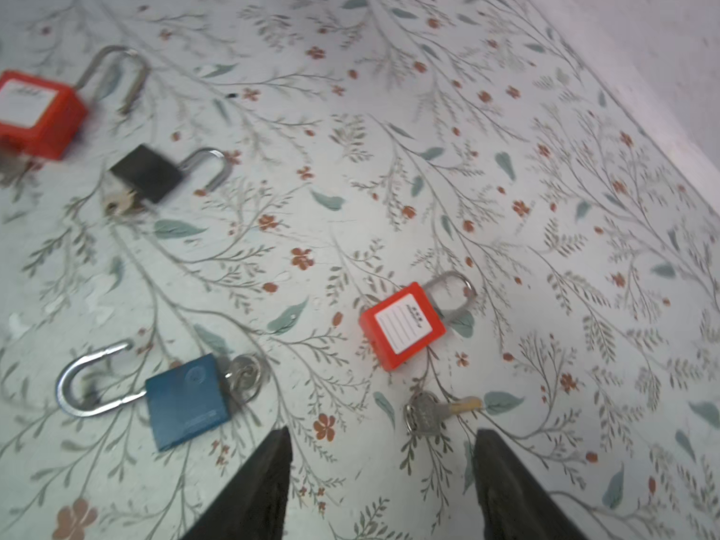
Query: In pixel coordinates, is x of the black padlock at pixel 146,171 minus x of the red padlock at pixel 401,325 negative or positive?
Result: negative
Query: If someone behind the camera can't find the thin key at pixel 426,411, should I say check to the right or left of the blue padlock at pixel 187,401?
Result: right
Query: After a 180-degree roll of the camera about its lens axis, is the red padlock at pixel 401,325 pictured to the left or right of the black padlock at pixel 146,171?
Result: left
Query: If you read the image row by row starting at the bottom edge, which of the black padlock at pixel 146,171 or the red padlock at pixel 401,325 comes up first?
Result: the red padlock
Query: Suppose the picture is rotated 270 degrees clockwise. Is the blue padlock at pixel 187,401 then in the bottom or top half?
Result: bottom
